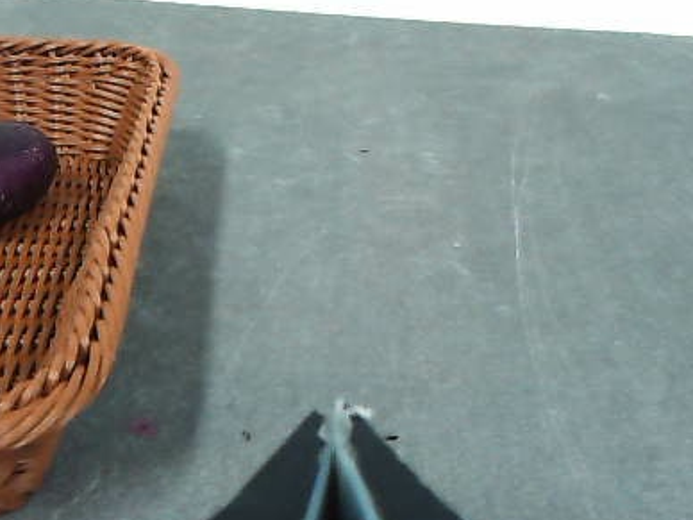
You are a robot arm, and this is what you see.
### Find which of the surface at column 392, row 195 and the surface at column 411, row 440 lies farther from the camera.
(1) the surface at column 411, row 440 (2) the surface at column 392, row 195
2

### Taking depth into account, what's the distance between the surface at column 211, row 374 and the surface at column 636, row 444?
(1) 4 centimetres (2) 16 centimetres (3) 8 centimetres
2

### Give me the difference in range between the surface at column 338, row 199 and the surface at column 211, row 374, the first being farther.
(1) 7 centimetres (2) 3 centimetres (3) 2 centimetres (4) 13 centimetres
4

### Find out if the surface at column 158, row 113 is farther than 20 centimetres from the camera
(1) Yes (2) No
1

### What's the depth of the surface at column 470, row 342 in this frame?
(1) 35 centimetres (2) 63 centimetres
1

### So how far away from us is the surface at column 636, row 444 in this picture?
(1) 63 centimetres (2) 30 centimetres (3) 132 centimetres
2

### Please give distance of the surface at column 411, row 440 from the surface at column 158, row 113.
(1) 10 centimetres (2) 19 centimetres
2

